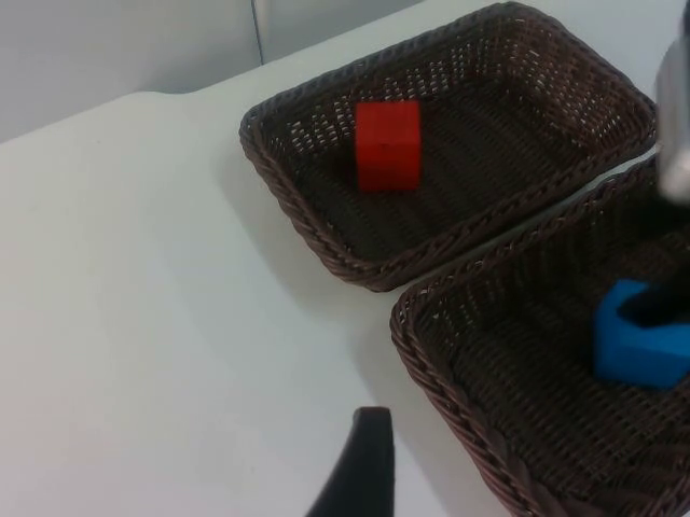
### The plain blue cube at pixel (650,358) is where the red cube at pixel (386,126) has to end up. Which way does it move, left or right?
right

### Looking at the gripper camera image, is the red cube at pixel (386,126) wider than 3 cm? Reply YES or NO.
YES

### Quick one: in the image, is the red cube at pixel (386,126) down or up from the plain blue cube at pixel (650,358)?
up

